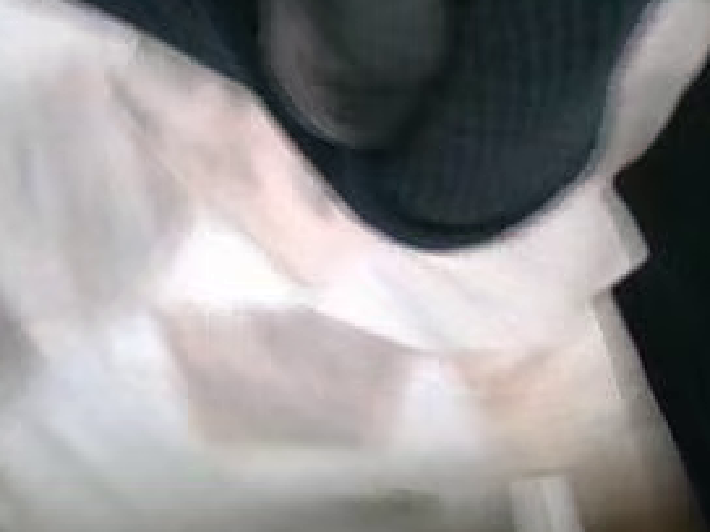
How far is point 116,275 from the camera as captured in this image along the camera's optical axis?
3.614 ft

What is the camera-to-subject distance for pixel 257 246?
1.098 metres

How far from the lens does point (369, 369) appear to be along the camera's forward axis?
1262mm

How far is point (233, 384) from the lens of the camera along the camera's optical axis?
4.102 feet

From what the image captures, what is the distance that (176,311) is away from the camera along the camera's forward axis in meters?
1.151

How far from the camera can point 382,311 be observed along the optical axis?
119.2 cm

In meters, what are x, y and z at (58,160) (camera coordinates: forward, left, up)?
(0.992, 0.281, 0.101)

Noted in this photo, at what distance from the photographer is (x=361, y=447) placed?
1373 millimetres

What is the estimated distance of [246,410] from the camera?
4.234ft

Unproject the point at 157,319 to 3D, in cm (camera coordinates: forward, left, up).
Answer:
(115.8, 21.6, -5.7)

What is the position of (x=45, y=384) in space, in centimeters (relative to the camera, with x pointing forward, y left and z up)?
(121.0, 35.4, -13.5)

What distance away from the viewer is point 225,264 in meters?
1.112
